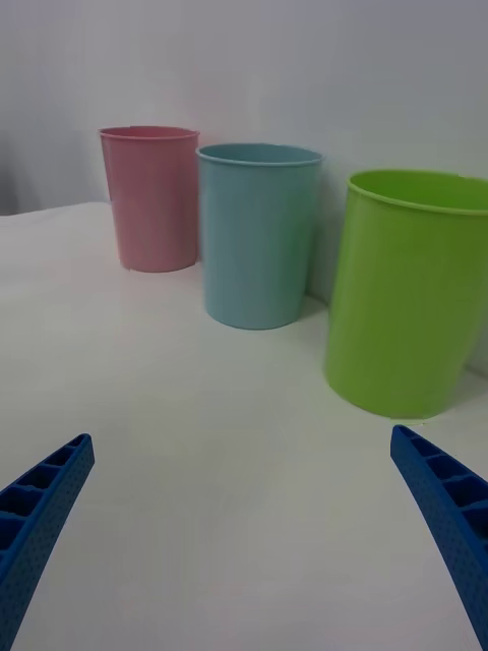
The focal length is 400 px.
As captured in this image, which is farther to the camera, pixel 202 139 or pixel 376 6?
pixel 202 139

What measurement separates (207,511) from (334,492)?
11.0 cm

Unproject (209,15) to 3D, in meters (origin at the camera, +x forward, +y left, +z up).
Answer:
(0.609, 0.046, 0.483)

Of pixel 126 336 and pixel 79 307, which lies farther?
pixel 79 307

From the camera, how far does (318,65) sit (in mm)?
510

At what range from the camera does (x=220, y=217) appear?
19.38 inches

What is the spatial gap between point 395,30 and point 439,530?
515 millimetres

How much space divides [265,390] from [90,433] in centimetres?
19.0

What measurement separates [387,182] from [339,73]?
0.566 ft

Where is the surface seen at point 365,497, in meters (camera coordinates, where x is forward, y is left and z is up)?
(0.339, -0.107, -0.145)

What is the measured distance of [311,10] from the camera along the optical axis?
493 mm

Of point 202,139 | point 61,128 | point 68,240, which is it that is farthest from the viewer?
point 61,128

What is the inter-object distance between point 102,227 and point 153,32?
0.397m

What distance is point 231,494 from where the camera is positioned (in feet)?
1.108

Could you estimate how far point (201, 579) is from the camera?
0.279 m

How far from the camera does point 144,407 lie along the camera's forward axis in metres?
0.424

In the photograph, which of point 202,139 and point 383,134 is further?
point 202,139

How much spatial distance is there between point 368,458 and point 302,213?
0.292 metres

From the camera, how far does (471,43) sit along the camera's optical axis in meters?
0.387

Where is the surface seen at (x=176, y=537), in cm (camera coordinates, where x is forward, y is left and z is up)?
(30.4, 4.9, -16.0)

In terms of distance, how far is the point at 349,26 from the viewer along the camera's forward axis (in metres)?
0.466

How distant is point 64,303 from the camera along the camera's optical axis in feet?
1.996

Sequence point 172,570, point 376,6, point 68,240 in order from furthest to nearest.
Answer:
point 68,240 > point 376,6 > point 172,570
